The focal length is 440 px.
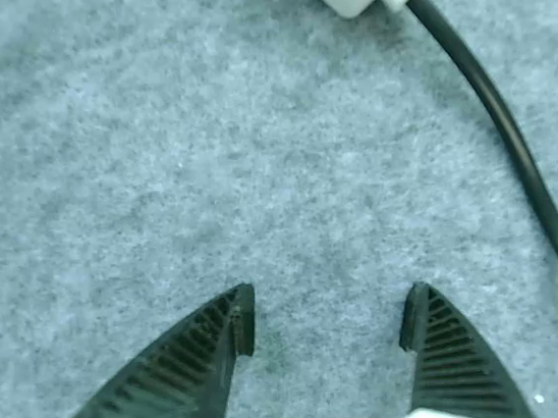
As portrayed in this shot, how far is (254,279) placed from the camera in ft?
0.41

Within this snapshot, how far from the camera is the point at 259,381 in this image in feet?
0.41

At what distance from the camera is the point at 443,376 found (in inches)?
3.45

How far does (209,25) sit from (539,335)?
0.13 m

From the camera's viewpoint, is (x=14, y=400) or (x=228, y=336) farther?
(x=14, y=400)

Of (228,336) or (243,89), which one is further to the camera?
(243,89)

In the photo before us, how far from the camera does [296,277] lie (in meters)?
0.12

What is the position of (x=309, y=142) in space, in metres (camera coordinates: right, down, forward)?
(0.009, -0.019, 0.126)

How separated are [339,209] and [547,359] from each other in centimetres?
7.2

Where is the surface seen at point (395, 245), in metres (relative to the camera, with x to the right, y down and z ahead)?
(0.033, 0.010, 0.123)

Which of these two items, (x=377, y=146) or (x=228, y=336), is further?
(x=377, y=146)

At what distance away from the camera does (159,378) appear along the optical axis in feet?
0.28

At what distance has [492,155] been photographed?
12.4cm

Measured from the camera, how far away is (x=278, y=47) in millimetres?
126

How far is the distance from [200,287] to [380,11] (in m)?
0.09

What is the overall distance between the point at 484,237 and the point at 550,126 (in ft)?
0.12

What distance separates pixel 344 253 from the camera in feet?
0.40

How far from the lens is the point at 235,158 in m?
0.13

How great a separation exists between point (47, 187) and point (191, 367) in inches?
2.86

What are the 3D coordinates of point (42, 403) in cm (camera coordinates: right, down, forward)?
(-6.5, 5.3, 12.3)

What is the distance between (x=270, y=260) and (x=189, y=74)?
5.9 cm
